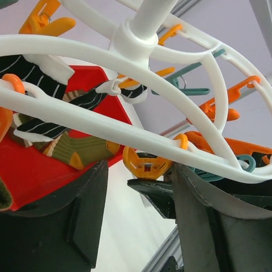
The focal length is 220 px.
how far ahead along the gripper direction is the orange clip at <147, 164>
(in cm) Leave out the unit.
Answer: 1.1
